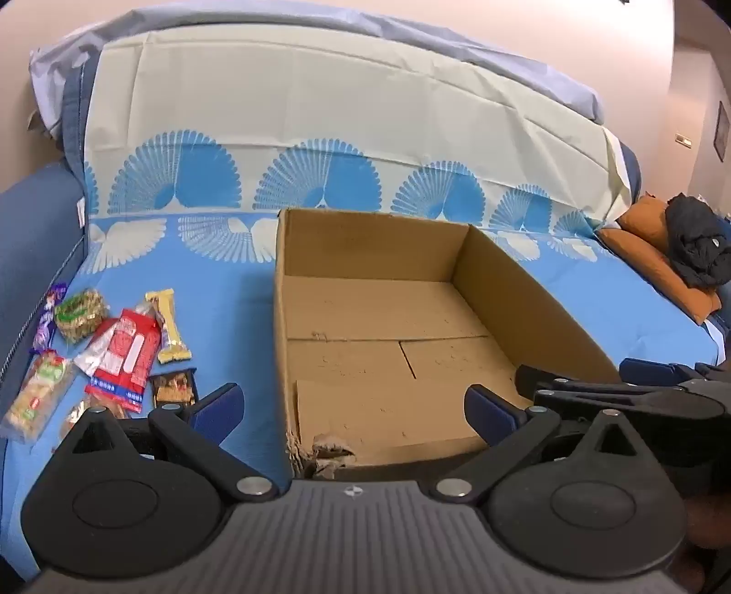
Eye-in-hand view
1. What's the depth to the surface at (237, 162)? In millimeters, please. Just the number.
595
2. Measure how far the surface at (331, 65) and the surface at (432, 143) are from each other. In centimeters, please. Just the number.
29.7
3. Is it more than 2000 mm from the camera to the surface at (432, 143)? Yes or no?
no
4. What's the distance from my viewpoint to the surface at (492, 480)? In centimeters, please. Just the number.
6.1
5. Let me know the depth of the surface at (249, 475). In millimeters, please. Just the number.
62
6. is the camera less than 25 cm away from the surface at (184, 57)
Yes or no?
no
